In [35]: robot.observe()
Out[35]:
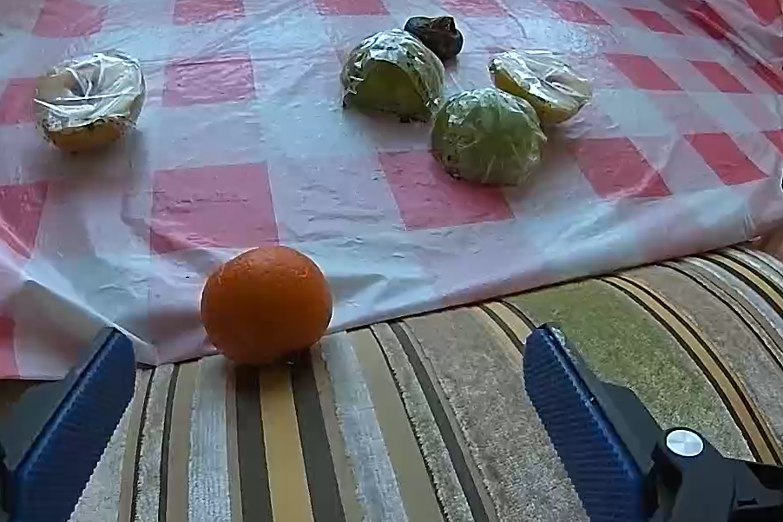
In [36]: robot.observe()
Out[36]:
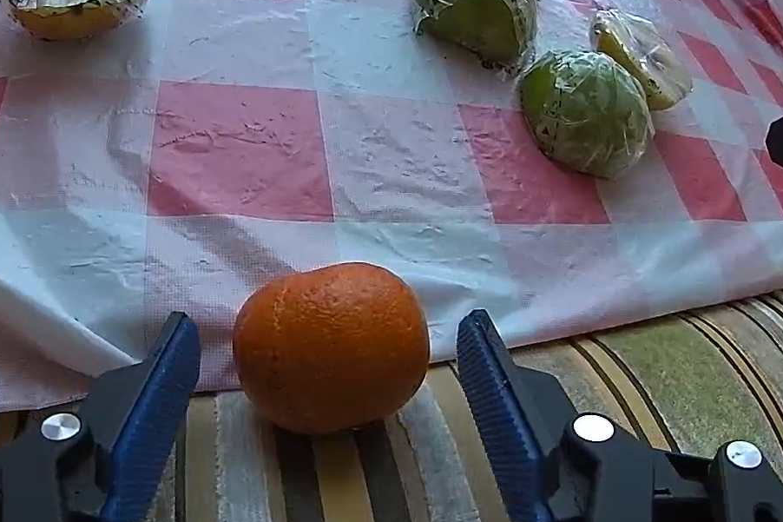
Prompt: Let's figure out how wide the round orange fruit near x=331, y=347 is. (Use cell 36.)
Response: approximately 0.042 m

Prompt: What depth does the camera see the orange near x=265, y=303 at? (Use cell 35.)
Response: approximately 0.166 m

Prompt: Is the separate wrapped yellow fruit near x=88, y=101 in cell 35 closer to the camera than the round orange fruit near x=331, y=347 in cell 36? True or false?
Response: false

